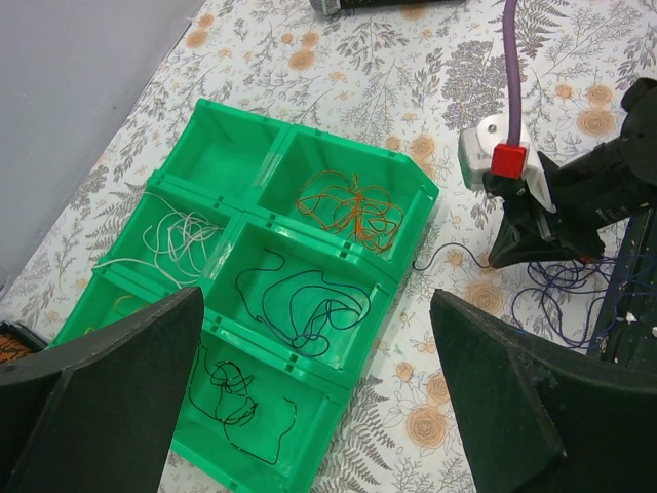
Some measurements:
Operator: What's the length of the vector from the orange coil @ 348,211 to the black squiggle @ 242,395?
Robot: 24.8 centimetres
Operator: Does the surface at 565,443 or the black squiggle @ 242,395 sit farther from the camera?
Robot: The black squiggle @ 242,395
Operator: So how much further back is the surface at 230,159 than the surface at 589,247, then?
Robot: 25.1 centimetres
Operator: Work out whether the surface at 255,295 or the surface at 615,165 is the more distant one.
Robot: The surface at 255,295
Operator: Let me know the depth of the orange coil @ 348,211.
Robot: 50.1 centimetres
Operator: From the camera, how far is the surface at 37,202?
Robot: 58.4 centimetres
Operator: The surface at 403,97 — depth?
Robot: 54.7 centimetres
